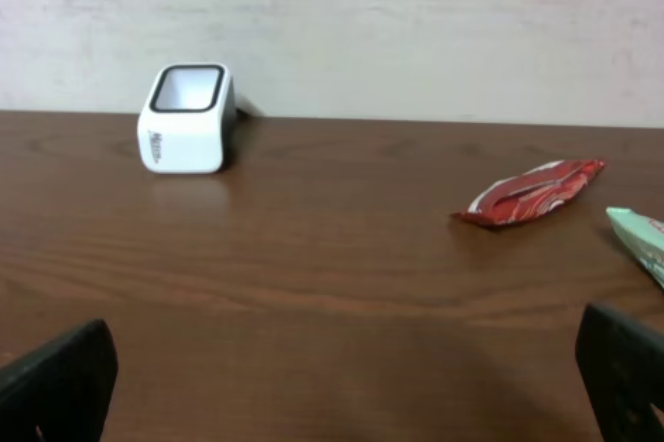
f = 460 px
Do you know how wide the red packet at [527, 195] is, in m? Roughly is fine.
~0.04 metres

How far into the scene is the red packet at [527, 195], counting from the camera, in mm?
~404 millimetres

